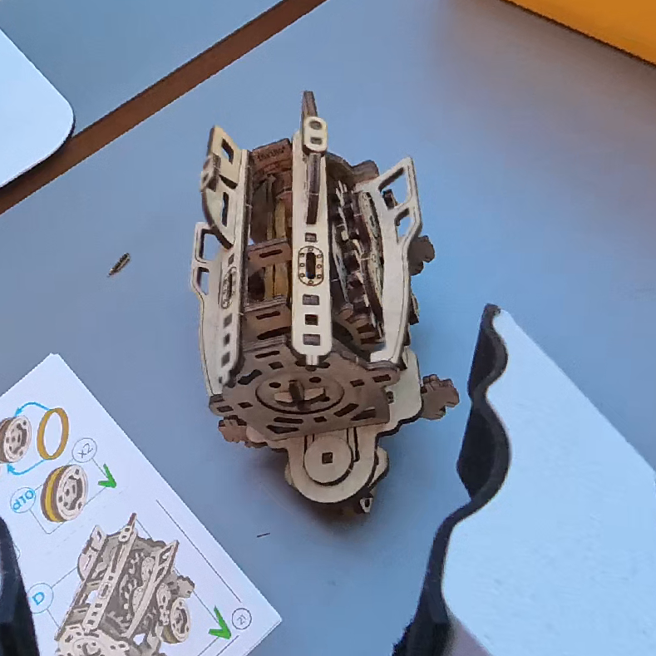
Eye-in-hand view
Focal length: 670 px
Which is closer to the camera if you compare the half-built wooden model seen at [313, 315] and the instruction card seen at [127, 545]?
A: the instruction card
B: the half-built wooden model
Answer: B
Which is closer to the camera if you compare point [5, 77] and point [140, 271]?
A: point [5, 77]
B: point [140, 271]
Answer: B
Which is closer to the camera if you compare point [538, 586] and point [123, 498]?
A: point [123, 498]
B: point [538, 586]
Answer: B
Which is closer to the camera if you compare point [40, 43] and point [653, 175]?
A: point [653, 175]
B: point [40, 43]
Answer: A
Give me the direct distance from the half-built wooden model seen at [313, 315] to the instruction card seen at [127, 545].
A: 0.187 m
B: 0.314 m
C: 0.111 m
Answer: C
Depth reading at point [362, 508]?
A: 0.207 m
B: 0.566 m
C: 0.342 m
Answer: A
